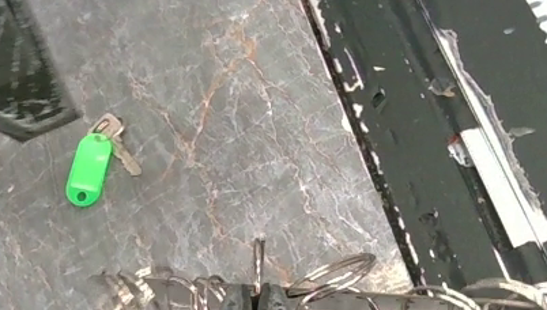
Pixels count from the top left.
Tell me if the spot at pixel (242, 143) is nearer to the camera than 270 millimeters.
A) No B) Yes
A)
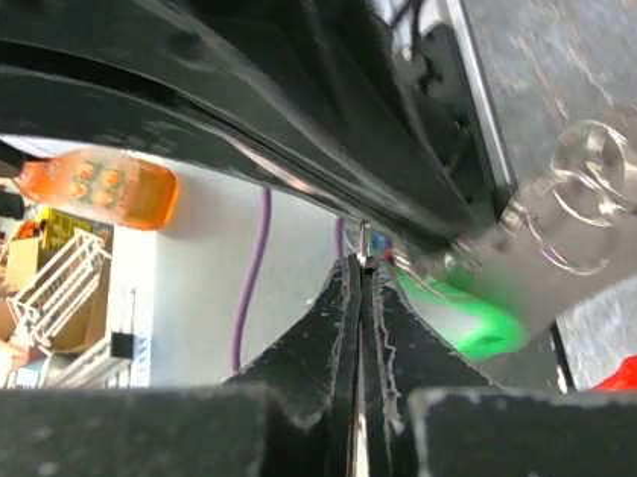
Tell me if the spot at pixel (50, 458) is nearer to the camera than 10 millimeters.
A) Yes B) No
B)
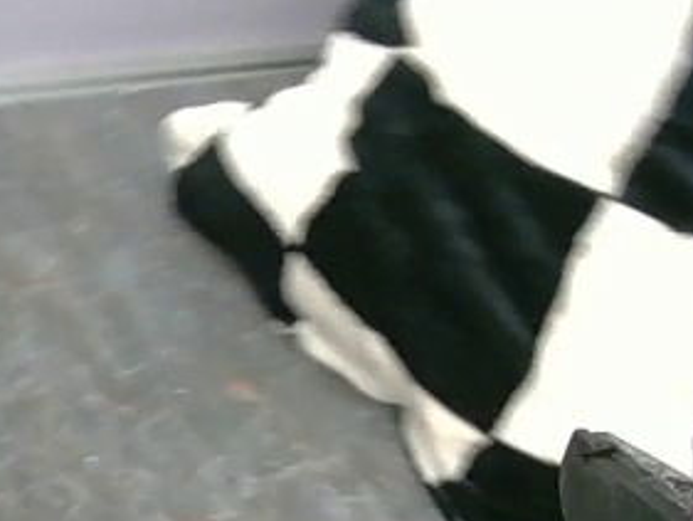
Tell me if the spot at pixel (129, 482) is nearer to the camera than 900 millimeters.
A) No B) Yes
B)
